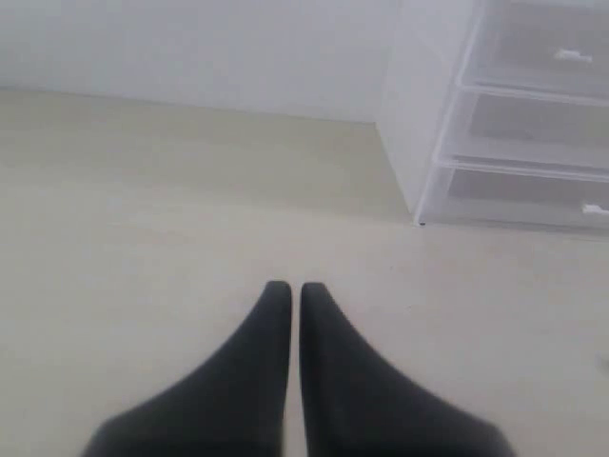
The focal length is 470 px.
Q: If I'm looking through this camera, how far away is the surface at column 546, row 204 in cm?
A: 48.4
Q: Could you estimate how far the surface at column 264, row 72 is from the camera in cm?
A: 63.8
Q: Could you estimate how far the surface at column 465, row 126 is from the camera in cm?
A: 42.9
